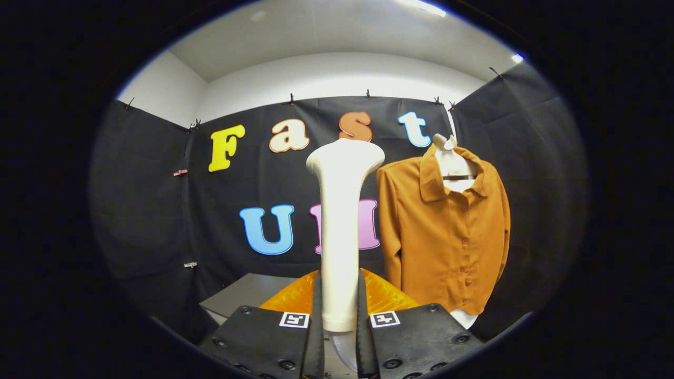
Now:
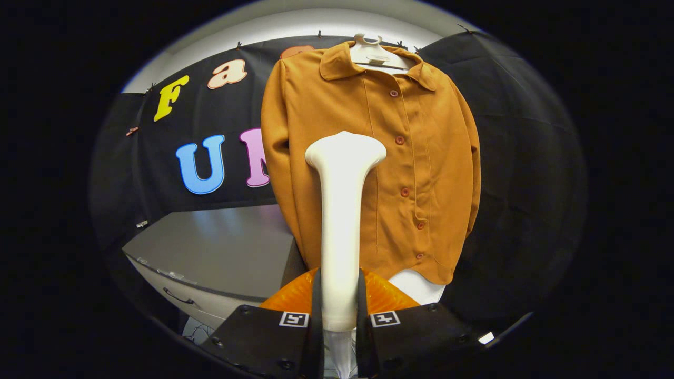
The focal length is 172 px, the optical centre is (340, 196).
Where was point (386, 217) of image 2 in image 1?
[450, 284]
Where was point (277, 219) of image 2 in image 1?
hidden
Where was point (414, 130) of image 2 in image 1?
[472, 232]
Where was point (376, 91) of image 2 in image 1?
[455, 209]
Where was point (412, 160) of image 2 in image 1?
[469, 252]
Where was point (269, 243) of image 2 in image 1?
hidden
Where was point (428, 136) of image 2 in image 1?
[480, 233]
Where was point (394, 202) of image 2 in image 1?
[456, 275]
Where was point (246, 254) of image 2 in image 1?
hidden
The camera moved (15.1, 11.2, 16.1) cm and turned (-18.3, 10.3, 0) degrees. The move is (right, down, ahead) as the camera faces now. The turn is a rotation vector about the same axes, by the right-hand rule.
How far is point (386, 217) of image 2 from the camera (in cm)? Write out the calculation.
Same point in image 1: (450, 284)
Lens distortion: too large to triangulate
Depth by eye ~ 28.1 cm
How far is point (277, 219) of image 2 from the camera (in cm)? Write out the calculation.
Same point in image 1: hidden, so can't triangulate
Depth by eye ~ 33.9 cm
